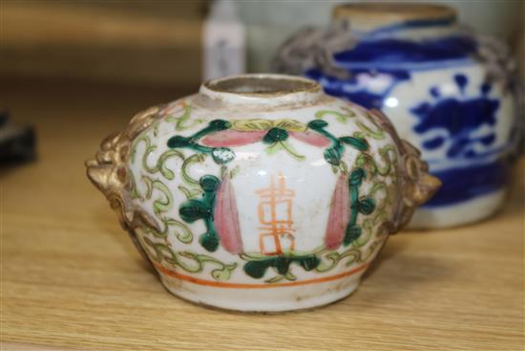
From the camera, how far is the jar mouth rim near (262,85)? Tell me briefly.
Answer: Roughly 506mm.
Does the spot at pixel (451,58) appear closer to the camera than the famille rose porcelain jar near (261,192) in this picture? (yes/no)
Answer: No
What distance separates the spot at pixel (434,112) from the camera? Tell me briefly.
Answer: About 556mm from the camera.
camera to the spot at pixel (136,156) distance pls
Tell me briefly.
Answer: Looks like 474mm.
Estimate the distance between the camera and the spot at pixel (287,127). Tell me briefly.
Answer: The spot at pixel (287,127) sits about 462mm away.
